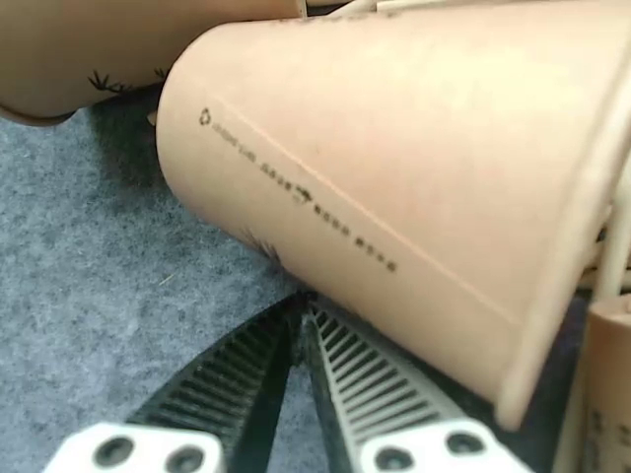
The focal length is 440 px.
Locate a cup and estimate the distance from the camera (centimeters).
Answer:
[395, 186], 6.8 centimeters

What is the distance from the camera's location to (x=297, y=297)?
5.07 inches

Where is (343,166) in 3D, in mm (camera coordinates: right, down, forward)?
(5, -11, 73)

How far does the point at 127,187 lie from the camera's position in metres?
0.16

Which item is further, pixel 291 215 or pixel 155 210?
pixel 155 210

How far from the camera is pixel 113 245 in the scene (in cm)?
15.7

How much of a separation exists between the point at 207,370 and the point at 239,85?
0.06 meters

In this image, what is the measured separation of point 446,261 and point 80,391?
0.470 ft

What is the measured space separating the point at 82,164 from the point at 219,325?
0.08 meters

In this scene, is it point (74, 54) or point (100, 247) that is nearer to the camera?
point (74, 54)

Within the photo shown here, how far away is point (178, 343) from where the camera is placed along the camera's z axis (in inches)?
5.85

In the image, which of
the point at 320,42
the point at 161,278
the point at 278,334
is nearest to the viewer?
the point at 320,42

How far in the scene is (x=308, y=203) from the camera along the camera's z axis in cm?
7.8

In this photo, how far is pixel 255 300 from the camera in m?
0.14

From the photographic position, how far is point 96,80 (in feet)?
0.41

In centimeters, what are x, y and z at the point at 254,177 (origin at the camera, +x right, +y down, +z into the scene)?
(-1.2, -1.1, 8.5)

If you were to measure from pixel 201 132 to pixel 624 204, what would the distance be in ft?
0.34

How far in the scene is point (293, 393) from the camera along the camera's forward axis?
0.14 meters
